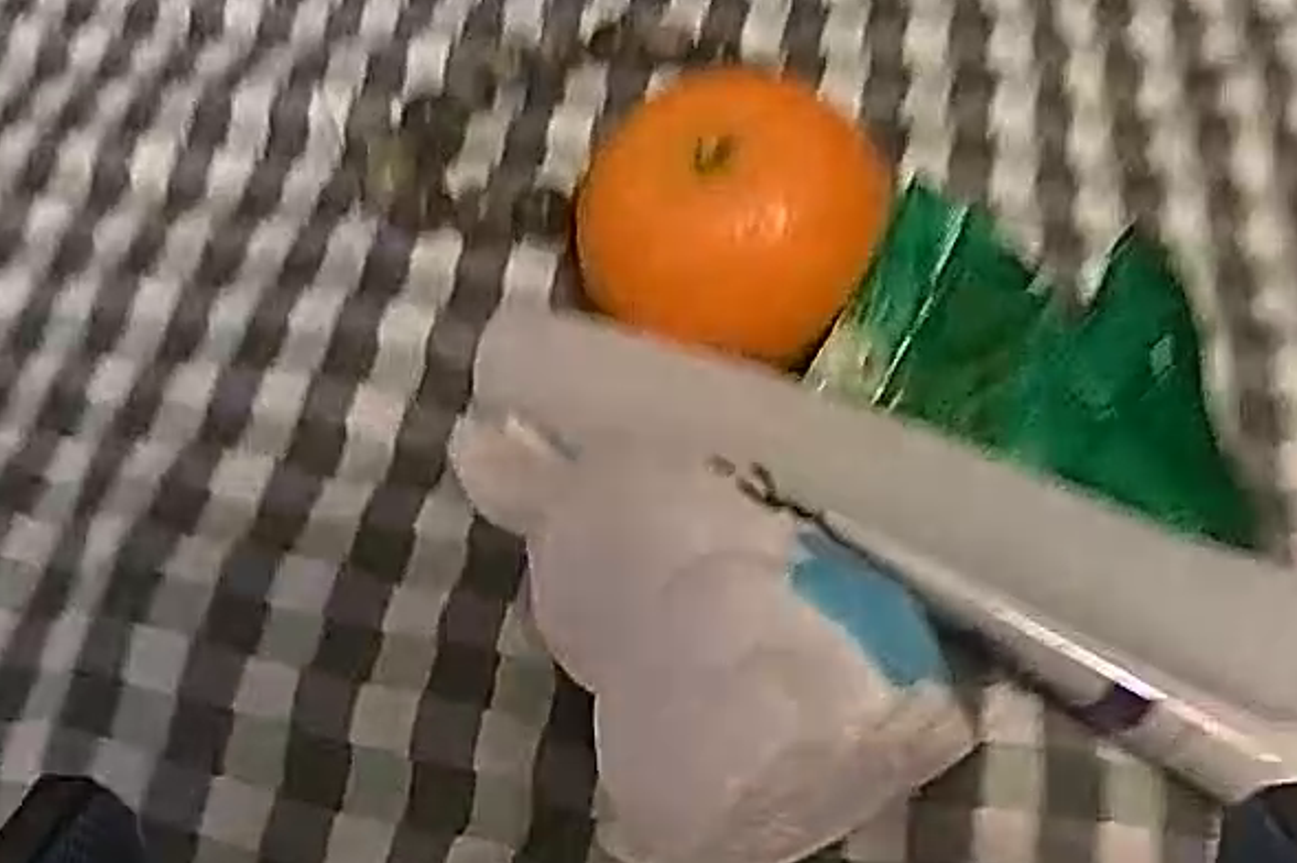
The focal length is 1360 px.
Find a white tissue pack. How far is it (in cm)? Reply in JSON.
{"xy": [729, 668], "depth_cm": 16.2}
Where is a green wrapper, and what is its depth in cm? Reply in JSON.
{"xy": [1038, 359], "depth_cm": 20.9}
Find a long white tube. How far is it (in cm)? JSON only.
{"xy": [1082, 580], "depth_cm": 18.7}
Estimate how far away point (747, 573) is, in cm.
16.5
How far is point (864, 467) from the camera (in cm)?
20.4
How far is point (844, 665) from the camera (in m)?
0.16
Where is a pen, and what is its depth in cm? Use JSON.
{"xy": [1115, 694], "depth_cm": 18.2}
